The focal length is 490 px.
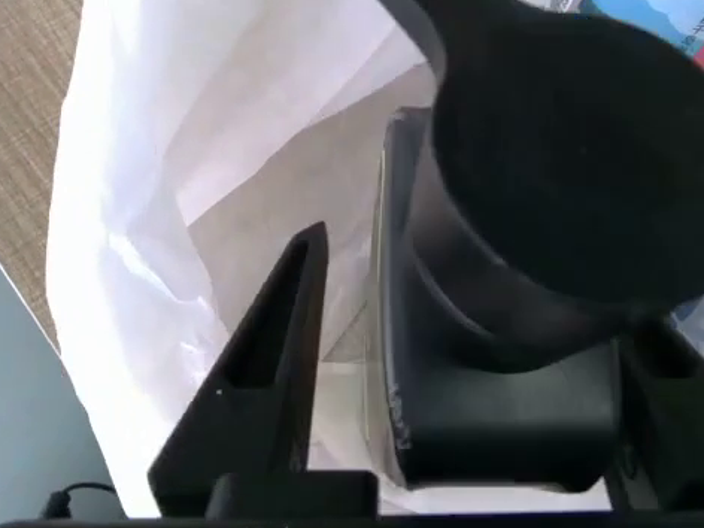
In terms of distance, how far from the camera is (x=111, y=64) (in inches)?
4.97

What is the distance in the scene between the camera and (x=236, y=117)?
172 millimetres

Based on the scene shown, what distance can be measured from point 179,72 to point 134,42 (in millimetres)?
17

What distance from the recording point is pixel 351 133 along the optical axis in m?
0.186

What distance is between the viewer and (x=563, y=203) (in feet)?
0.147

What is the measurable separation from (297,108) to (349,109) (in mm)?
20

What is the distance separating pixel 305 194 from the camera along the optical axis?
0.182 metres

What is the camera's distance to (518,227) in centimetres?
4.4

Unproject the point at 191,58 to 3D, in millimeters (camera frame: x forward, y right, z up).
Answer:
(150, -48, 62)

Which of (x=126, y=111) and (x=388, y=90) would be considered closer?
(x=126, y=111)

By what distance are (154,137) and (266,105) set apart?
46 millimetres

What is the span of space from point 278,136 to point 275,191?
0.066ft

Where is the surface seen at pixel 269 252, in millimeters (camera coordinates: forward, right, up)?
(180, -30, 4)

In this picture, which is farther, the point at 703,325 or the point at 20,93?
the point at 20,93

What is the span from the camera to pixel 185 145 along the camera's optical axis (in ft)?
0.545

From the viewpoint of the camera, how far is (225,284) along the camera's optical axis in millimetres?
180
